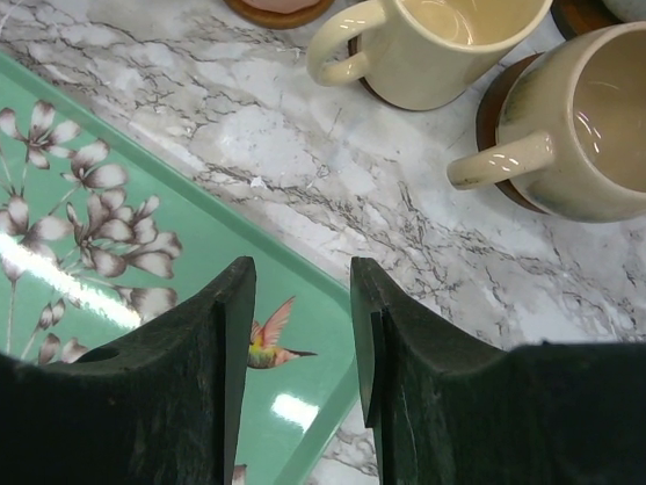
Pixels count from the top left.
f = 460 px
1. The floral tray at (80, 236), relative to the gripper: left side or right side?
Left
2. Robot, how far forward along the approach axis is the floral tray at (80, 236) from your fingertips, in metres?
About 0.088 m
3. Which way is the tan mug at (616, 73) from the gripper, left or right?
Right
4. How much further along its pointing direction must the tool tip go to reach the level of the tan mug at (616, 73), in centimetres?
About 13.6 cm
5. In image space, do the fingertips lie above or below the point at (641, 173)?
Below
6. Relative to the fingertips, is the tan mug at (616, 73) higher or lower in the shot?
Higher
